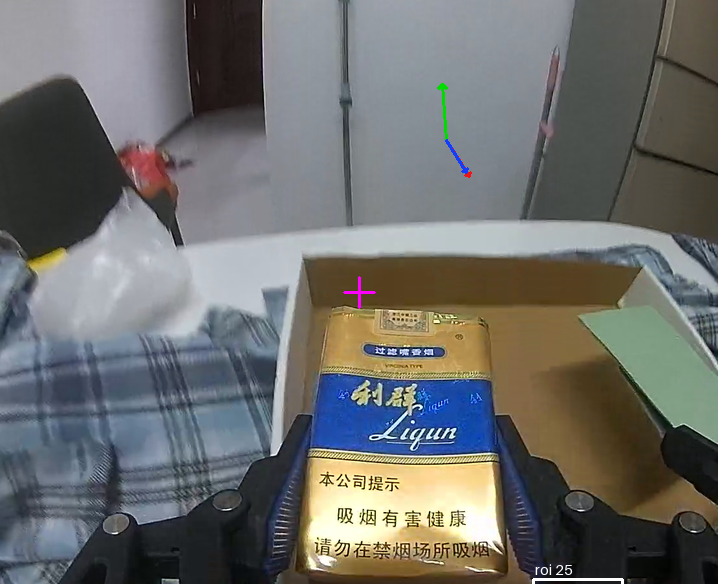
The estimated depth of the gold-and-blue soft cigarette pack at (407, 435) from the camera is 10.0 centimetres.
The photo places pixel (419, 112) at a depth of 115.2 centimetres.
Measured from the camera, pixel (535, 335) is 23.3 centimetres away.
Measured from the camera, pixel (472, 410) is 10.5 centimetres away.
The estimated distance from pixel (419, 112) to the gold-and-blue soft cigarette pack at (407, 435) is 122.4 centimetres.
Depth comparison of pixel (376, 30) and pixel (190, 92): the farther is pixel (190, 92).
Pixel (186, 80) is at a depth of 315.3 centimetres.
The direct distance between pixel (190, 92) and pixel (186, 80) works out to 16.1 centimetres.
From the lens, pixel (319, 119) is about 115.5 centimetres away.
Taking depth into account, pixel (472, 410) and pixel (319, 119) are 120.6 centimetres apart.
